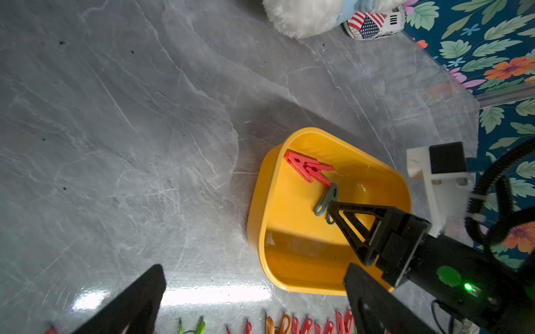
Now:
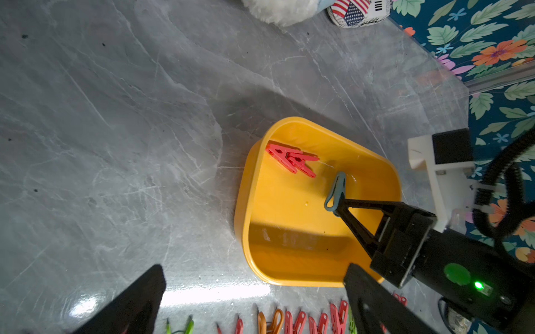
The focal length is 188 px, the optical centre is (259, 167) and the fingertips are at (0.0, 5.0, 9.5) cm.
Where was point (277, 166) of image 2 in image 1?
[294, 174]
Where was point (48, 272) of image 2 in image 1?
[72, 267]
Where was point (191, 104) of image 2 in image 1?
[211, 111]
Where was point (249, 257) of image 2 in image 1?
[264, 262]
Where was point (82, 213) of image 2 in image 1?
[105, 211]
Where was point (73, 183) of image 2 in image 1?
[99, 182]
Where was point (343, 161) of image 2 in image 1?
[354, 171]
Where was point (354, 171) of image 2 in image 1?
[364, 181]
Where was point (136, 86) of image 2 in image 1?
[160, 92]
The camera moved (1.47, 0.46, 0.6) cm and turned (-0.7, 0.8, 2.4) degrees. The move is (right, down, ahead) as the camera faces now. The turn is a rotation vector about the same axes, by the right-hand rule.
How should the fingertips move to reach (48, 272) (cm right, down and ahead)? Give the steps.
Match in image 1: (72, 267)
Lens distortion: small
Without the rotation = (72, 267) rotated by (0.7, -0.8, -2.4) degrees = (72, 273)
Shift in x = 72 - 48 = 24 px
Pixels from centre = 72 - 259 = -187 px
Depth = (focal length * move right - pixels from centre * move ahead) / shift = (188 * 1.47 - (-187) * 0.6) / 24 = (276.36 - (-112.2)) / 24 = 388.56 / 24 = 16.2 cm
Right of the camera ≈ -18.3 cm
Down from the camera ≈ 8.5 cm
Offset = (right, down, depth) - fingertips = (-18.3, 8.5, 16.2) - (0.0, 5.0, 9.5) = (-18.3, 3.5, 6.7) cm
Between the fingers? no
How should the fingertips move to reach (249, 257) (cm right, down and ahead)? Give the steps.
Match in image 1: (264, 262)
Lens distortion: small
Without the rotation = (264, 262) rotated by (0.7, -0.8, -2.4) degrees = (265, 259)
Shift in x = 265 - 249 = 16 px
Pixels from centre = 265 - 259 = 6 px
Depth = (focal length * move right - pixels from centre * move ahead) / shift = (188 * 1.47 - 6 * 0.6) / 16 = (276.36 - 3.6) / 16 = 272.76 / 16 = 17.0 cm
Right of the camera ≈ -0.8 cm
Down from the camera ≈ 7.6 cm
Offset = (right, down, depth) - fingertips = (-0.8, 7.6, 17.0) - (0.0, 5.0, 9.5) = (-0.8, 2.6, 7.5) cm
Between the fingers? no
